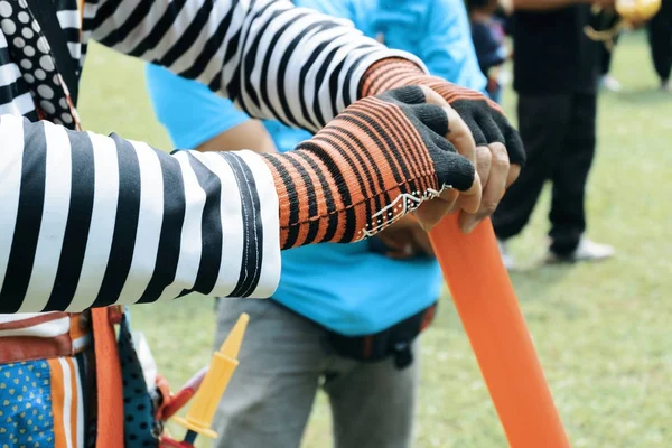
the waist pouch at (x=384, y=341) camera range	332.3 centimetres.
